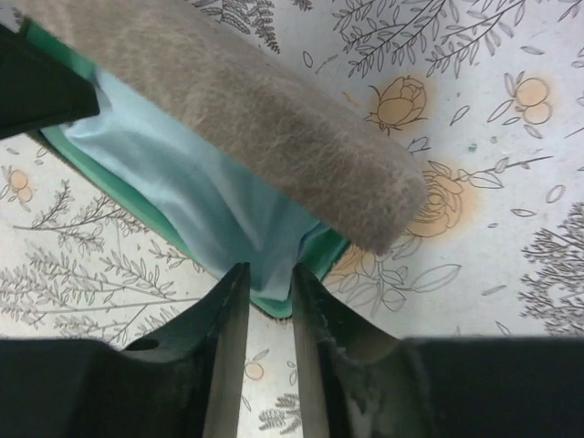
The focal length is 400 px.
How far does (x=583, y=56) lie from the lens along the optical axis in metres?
0.139

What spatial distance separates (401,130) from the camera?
0.504 feet

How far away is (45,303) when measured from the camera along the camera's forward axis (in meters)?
0.201

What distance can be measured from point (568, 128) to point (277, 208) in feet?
0.350

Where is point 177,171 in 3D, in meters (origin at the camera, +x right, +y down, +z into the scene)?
(-0.044, -0.018, 0.150)

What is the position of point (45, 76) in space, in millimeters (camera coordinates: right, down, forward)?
(-86, -50, 132)

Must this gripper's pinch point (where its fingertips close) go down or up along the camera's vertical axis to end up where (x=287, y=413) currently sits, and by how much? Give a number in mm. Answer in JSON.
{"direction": "down", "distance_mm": 73}

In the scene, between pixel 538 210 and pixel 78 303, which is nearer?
pixel 538 210

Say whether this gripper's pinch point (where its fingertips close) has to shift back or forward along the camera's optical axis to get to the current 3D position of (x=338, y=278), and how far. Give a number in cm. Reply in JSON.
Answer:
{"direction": "forward", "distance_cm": 2.0}

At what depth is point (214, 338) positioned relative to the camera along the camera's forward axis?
3.16 inches

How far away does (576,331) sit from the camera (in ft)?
0.511

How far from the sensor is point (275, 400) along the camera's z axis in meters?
0.186

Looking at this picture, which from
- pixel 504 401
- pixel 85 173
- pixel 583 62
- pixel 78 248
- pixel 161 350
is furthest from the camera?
pixel 78 248

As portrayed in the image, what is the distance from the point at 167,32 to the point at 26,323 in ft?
0.652

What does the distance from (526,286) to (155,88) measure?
151 mm

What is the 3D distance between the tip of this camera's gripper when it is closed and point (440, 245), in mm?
68

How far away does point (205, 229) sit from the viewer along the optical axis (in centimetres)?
14.9

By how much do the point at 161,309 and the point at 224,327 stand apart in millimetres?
108

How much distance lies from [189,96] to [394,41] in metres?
0.099

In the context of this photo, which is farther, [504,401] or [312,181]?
[312,181]

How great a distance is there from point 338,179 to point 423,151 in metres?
0.089

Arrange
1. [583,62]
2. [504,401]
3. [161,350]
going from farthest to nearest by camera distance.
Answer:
[583,62]
[161,350]
[504,401]

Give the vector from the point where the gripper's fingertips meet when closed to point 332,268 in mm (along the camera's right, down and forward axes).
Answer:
(24, -1, 4)

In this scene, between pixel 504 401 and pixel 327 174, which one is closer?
pixel 504 401

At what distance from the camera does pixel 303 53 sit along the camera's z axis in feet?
0.508

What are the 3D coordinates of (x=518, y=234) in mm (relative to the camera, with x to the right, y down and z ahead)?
(86, 6, 153)

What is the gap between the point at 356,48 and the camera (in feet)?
0.496
